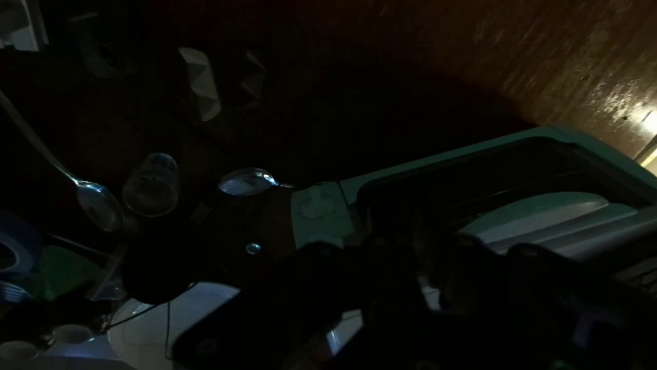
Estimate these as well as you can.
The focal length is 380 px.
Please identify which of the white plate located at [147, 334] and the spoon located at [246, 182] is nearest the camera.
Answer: spoon
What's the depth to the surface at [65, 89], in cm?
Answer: 37.1
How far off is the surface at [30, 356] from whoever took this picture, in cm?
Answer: 49.2
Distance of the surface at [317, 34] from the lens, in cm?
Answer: 39.2
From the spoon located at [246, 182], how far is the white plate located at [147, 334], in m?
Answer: 0.302
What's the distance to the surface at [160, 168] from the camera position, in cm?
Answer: 39.9
